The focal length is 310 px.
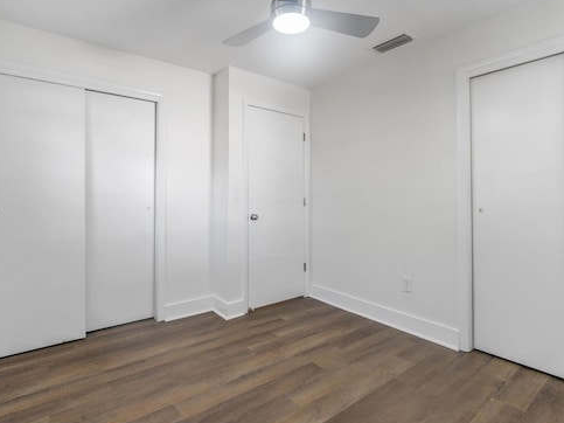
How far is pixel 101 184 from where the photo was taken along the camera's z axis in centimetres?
269

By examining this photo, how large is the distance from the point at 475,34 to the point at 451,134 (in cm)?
74

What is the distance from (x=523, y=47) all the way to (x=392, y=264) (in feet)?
6.19

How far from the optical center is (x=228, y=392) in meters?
1.91

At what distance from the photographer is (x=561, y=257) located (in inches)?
81.4

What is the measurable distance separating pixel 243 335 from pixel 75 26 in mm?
2763

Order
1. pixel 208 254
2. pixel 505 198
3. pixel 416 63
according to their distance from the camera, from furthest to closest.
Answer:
pixel 208 254 → pixel 416 63 → pixel 505 198

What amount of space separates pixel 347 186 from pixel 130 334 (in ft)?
8.07

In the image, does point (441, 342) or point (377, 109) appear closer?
point (441, 342)

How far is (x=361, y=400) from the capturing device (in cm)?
185

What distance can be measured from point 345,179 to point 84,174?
7.96 ft

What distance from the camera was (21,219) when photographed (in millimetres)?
2289

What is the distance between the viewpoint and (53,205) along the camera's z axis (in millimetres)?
2399

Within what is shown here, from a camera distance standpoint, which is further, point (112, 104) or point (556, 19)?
point (112, 104)

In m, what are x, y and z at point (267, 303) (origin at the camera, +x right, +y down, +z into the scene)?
(-0.16, 0.99, 3.43)

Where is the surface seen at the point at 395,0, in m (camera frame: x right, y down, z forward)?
(0.75, -1.40, 2.05)

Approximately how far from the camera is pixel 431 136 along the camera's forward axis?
103 inches

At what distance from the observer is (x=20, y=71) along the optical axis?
7.35 feet

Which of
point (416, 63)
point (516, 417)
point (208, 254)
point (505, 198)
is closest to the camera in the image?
point (516, 417)

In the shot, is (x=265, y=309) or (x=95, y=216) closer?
(x=95, y=216)

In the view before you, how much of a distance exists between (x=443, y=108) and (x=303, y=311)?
2.28 metres

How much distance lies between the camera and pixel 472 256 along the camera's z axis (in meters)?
2.45

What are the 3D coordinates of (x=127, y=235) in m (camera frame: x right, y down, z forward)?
(-1.41, 0.21, 2.84)
